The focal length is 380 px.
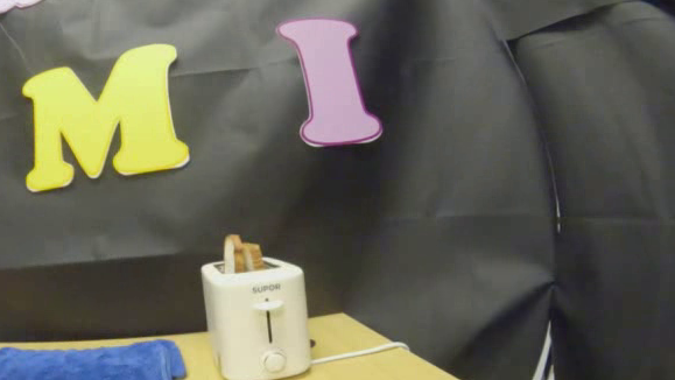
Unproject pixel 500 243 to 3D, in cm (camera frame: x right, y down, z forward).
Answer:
(35.9, 10.1, 77.6)

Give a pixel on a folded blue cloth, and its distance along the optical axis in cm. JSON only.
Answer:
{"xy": [72, 370], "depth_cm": 41.7}

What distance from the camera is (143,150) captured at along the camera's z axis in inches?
26.89

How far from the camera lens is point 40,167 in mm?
637

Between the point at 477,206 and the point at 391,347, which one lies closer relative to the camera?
the point at 391,347

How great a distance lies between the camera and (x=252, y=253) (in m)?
0.550

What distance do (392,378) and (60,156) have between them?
0.773 metres

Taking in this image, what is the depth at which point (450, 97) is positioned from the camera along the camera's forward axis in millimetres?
787

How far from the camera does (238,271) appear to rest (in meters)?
0.543

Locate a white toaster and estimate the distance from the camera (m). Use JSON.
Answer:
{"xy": [257, 322], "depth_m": 0.440}

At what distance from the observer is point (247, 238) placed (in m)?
0.704

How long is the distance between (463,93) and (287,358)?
27.00 inches

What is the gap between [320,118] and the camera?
2.423 ft

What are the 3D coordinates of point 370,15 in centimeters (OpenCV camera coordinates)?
(10.8, -44.6, 79.4)

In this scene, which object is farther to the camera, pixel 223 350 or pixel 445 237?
pixel 445 237

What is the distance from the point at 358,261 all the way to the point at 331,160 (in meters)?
0.231

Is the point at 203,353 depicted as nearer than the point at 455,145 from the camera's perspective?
Yes

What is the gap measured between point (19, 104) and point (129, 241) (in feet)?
1.580

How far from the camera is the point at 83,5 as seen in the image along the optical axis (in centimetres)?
72.4
